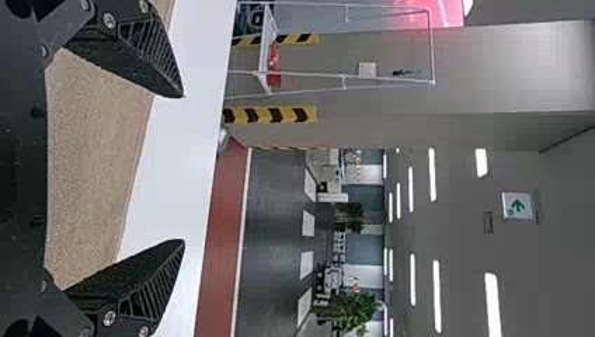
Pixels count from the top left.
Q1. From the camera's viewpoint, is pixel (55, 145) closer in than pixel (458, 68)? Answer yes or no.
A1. Yes.

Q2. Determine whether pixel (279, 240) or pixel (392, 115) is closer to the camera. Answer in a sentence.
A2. That would be pixel (392, 115).

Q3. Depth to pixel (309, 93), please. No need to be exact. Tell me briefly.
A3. Somewhere near 2.2 m.

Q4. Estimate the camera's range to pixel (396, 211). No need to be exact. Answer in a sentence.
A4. I'd estimate 11.2 m.

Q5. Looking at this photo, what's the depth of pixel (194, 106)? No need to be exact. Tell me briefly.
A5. Somewhere near 0.5 m.

